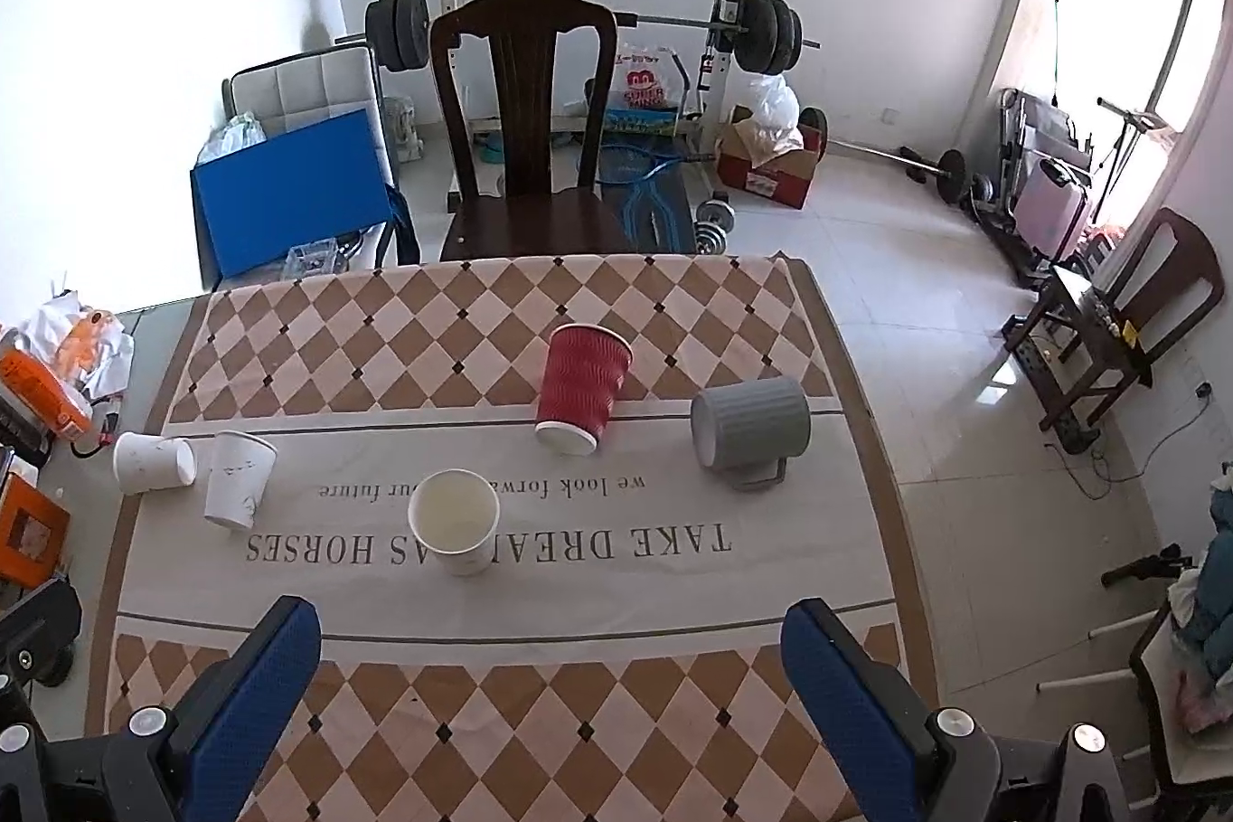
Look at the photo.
Horizontal position check: is the printed cloth seen at <780, 552> right or left of the red cup in the image? right
From what you can see, is the red cup narrow enough to fit between fingers opened to 10 centimetres? (Y/N) Y
To get to the printed cloth seen at <780, 552>, what vertical direction in the photo does the red cup need to move in? down
How far should the printed cloth seen at <780, 552> move left/right, up/down and forward/back, in the camera's frame, to reach where the grey mug seen at <750, 426> is? left by 4.1 centimetres, then up by 12.7 centimetres, then back by 1.3 centimetres
